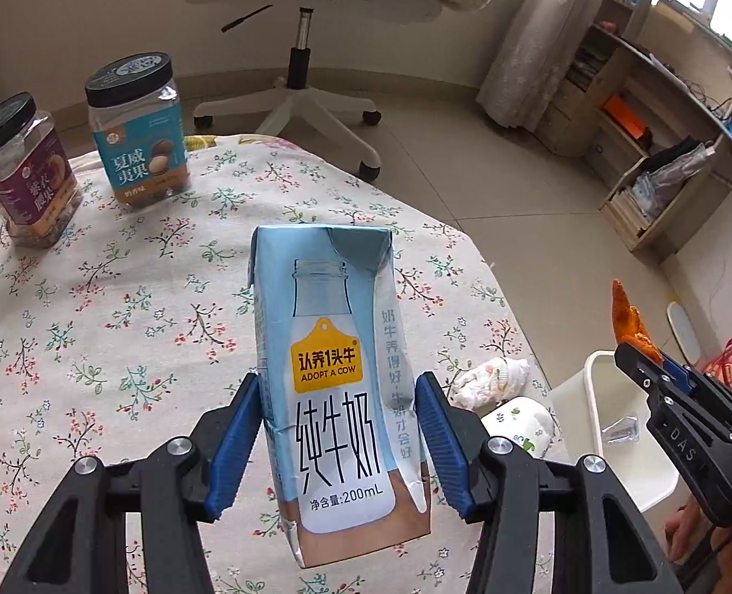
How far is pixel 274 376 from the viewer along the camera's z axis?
98mm

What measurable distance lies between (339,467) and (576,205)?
4.502ft

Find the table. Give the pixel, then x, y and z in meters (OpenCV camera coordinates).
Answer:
[210,337], at (-0.128, 0.034, 0.258)

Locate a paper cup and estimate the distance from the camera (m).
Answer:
[517, 423], 0.227 m

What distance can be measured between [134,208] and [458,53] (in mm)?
1414

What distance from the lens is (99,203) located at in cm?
29.6

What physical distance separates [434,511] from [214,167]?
1.413ft

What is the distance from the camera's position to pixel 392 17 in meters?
0.45

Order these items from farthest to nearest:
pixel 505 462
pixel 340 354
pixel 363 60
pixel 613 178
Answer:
pixel 613 178 → pixel 363 60 → pixel 340 354 → pixel 505 462

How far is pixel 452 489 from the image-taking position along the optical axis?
0.07m

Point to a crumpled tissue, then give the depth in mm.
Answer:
(490, 382), 265 mm

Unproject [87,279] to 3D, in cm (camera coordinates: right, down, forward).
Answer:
(-26.9, -1.7, 24.5)

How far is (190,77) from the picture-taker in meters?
0.86

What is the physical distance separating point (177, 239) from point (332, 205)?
182mm

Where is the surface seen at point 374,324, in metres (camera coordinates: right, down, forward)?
(0.003, 0.009, 0.115)

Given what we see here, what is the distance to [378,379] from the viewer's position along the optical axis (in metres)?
0.11

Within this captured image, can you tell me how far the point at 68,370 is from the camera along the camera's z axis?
0.20m

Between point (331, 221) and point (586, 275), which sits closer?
point (331, 221)

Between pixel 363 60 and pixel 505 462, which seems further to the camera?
pixel 363 60

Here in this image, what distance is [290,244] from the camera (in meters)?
0.11
